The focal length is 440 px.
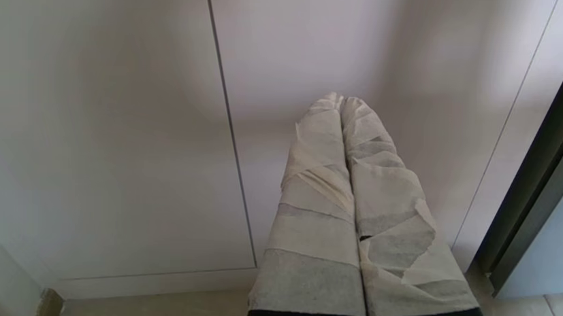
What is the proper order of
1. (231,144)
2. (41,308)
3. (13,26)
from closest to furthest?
(13,26), (231,144), (41,308)

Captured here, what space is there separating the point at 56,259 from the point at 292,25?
0.709 m

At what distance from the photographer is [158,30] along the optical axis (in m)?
0.576

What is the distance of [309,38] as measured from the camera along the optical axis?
0.598m

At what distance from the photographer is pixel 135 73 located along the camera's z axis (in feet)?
2.043

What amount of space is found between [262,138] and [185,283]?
1.646 feet

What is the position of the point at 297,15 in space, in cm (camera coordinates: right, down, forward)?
(1.8, -18.6, 57.0)

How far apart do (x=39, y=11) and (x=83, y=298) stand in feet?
2.469

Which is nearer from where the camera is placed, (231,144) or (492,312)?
(231,144)

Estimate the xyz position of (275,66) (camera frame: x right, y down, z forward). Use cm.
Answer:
(-1.1, -13.1, 62.8)

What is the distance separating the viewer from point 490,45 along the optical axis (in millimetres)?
619

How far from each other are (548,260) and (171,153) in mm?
799

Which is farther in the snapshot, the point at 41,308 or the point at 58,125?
the point at 41,308

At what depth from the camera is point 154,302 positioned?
110.1 centimetres

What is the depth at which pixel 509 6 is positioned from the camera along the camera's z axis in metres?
0.574

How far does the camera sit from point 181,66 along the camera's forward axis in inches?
24.43

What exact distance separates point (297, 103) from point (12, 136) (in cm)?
43.4

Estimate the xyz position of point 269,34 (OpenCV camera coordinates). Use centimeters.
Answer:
(-1.8, -16.6, 58.9)

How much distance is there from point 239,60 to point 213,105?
9.2 cm

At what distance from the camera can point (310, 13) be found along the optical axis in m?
0.569

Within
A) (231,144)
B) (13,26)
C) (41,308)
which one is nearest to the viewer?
(13,26)

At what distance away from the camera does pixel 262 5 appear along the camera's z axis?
0.557 m

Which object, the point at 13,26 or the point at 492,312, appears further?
the point at 492,312
